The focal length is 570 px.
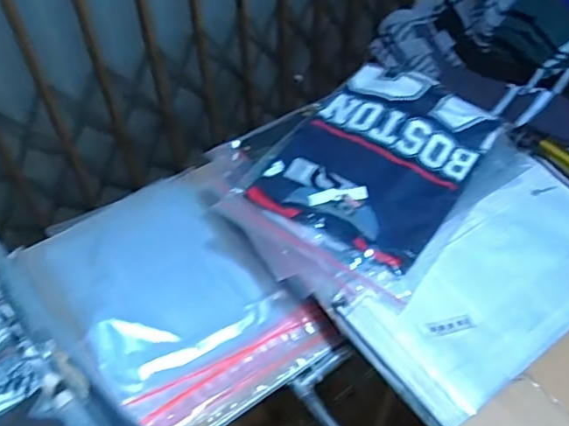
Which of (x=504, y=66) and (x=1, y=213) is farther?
(x=1, y=213)

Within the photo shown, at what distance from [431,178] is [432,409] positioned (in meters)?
0.322

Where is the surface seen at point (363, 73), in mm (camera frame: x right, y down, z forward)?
(132, -225, 945)

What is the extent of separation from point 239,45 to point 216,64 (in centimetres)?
9.2

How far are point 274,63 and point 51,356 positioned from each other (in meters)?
1.564

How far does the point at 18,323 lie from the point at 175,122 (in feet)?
4.471

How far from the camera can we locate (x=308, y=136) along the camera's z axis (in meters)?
0.843

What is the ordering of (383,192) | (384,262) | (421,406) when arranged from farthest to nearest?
(383,192) → (384,262) → (421,406)

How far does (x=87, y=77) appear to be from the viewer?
1.594m

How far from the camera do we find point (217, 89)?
1.848 meters

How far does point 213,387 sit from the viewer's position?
2.345ft

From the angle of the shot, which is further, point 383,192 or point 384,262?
point 383,192

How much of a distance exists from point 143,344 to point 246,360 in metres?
0.143

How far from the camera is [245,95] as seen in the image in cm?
192.5

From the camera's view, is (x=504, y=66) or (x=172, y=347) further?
(x=504, y=66)

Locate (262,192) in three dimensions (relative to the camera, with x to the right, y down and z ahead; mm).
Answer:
(-29, -26, 798)

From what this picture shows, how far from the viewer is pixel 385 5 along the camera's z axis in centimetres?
208.0

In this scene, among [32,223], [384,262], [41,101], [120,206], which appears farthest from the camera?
[32,223]

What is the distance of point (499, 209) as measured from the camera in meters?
0.795

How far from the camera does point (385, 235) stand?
729 mm

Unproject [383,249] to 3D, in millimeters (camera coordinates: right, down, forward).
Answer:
(127, 48, 712)

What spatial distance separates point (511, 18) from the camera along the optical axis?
3.404 ft

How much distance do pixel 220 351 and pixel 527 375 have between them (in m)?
0.397
